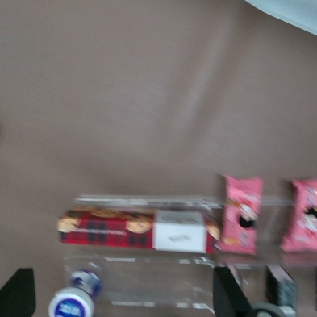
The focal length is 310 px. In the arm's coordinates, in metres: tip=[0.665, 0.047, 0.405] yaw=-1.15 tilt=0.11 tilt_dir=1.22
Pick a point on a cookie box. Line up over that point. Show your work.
Cookie box: at (135, 228)
Spot straight below the gripper: (160, 181)
Offset right in the image ≈ -0.033 m
Offset up in the image ≈ -0.059 m
Image right, in the arm's axes = (cos(yaw), sin(yaw)) = (cos(-1.15), sin(-1.15)) = (0.408, -0.913)
Image up, in the arm's axes = (-sin(yaw), cos(yaw)) = (0.913, 0.408)
Move = offset right × image right + offset up × image up = -0.033 × (0.408, -0.913) + (-0.059) × (0.913, 0.408) = (-0.067, 0.006) m
Target = tip + move = (0.665, 0.047) + (-0.067, 0.006) = (0.598, 0.053) m
Length of the move = √((-0.067)² + 0.006²) = 0.067 m
Lined up to begin with (within 0.02 m)? 0.067 ≥ 0.02, so no
